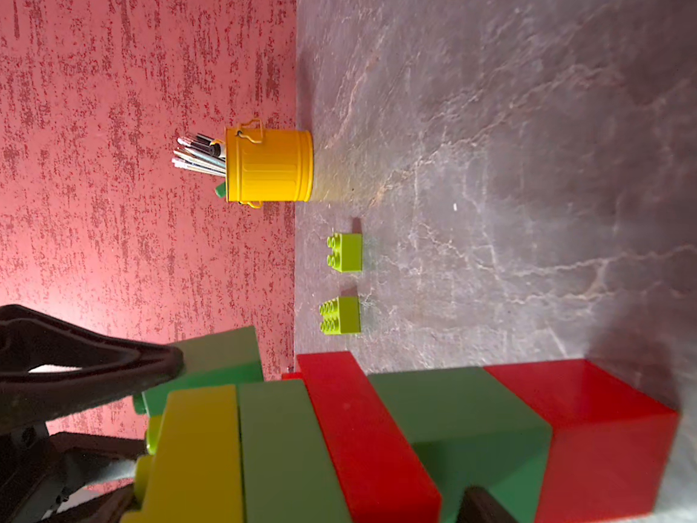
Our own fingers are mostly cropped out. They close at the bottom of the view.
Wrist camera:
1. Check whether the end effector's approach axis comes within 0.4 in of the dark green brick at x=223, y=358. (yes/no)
no
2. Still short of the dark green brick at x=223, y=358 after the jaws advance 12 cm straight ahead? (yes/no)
no
